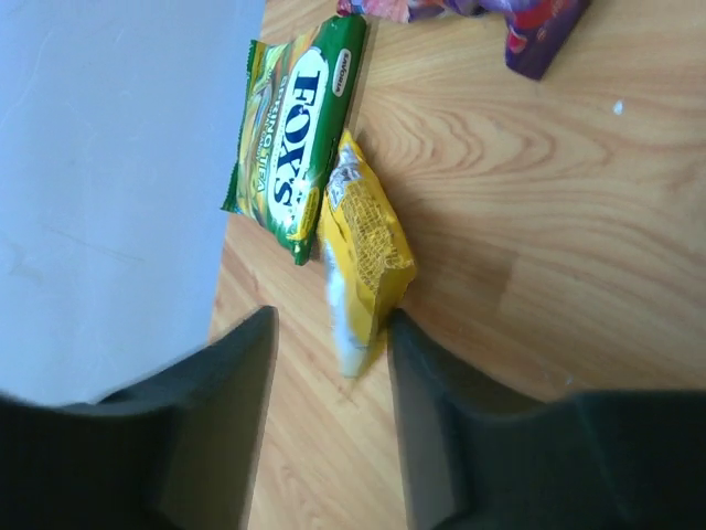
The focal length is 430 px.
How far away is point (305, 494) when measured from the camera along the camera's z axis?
0.251m

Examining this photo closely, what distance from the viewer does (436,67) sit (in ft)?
0.604

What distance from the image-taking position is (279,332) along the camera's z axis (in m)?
0.301

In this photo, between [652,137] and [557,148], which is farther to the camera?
[557,148]

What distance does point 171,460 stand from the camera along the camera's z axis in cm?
6.2

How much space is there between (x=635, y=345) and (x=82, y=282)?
48.4cm

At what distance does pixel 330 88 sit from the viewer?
0.748ft

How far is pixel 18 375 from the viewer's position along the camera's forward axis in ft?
1.445

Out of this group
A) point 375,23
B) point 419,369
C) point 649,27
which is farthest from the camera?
point 375,23

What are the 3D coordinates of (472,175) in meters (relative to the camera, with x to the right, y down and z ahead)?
(0.046, -0.033, 0.161)

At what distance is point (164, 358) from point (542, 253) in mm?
481

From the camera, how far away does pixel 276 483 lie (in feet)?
0.934

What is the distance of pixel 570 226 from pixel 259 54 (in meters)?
0.289

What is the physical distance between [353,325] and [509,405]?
0.286 feet

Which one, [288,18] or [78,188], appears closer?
[288,18]

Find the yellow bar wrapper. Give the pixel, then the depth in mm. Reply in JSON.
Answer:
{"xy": [364, 237], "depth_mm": 164}

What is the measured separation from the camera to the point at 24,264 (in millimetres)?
414

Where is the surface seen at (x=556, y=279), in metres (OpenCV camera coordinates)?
(0.062, 0.005, 0.129)

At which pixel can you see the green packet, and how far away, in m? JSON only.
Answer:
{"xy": [292, 133], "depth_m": 0.245}
